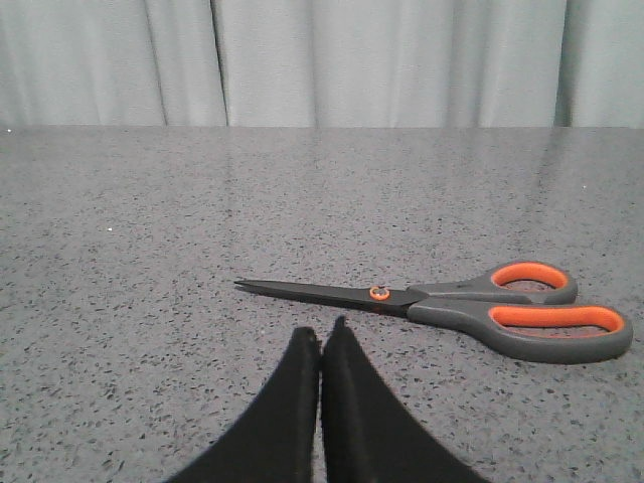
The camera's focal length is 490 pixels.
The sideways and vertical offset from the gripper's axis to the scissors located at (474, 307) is 0.078 m right and 0.056 m down.
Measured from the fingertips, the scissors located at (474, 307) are 0.154 m away.
